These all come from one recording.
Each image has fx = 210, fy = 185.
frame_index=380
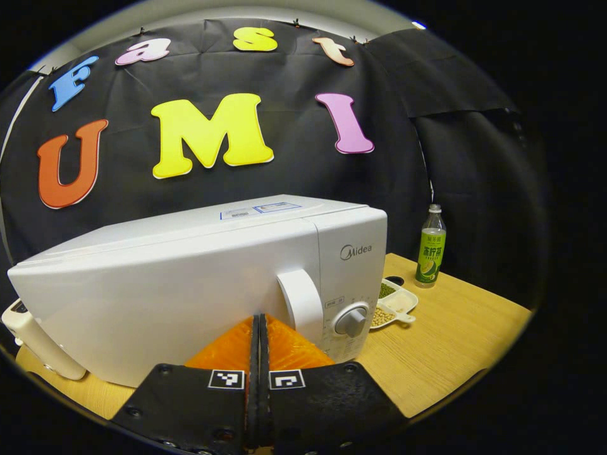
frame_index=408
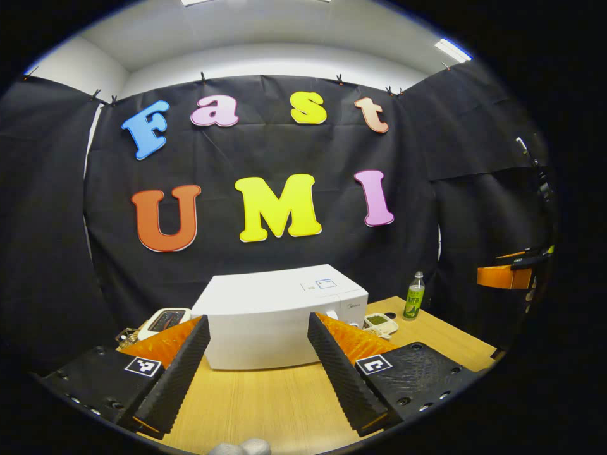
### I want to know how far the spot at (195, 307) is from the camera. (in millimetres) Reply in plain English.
The spot at (195, 307) sits 354 millimetres from the camera.

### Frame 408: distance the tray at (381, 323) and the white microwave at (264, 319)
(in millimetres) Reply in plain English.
The direct distance between the tray at (381, 323) and the white microwave at (264, 319) works out to 447 millimetres.

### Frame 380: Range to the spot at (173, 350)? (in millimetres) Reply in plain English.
The camera is separated from the spot at (173, 350) by 107 millimetres.

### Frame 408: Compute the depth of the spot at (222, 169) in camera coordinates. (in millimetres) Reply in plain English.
From the lens, the spot at (222, 169) is about 733 millimetres away.

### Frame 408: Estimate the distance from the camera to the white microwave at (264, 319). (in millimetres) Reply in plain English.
The white microwave at (264, 319) is at a depth of 366 millimetres.

